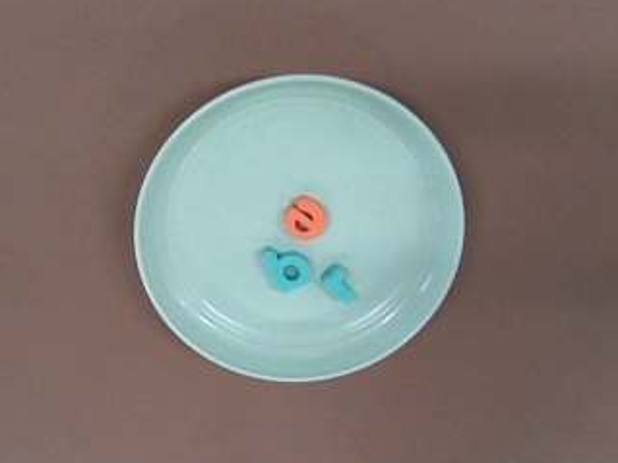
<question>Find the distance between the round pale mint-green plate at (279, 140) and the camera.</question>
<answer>Roughly 44.0 centimeters from the viewpoint.</answer>
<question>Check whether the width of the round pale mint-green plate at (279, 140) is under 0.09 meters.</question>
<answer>Nope</answer>
